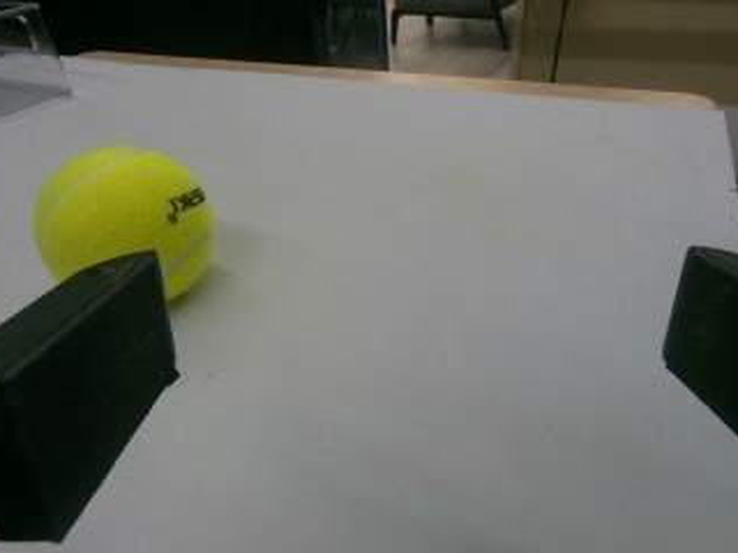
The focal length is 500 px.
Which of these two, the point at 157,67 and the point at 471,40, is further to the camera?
the point at 471,40

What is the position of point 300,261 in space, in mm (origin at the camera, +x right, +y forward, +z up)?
(-31, 235, 7)

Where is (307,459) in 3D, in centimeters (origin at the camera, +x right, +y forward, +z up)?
(-1.8, 15.1, -5.5)

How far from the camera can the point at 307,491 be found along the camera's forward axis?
143mm

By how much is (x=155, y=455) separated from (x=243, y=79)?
1.397ft

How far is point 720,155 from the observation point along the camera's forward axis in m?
0.272

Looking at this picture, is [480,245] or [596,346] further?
[480,245]

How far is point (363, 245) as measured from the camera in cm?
24.0

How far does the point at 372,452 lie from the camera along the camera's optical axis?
15.1 centimetres

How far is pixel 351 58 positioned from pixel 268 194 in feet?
5.665

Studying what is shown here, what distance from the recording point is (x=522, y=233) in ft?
0.765

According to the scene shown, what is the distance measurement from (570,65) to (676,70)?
27.7 cm

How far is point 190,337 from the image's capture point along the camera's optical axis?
0.200 meters

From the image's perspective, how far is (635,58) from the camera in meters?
1.361

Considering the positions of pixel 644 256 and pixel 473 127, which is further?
pixel 473 127

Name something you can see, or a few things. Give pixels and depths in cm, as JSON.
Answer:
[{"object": "ball", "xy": [125, 217], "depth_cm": 18.1}]

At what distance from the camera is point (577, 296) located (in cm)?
19.5

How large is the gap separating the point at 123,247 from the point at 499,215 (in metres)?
0.168
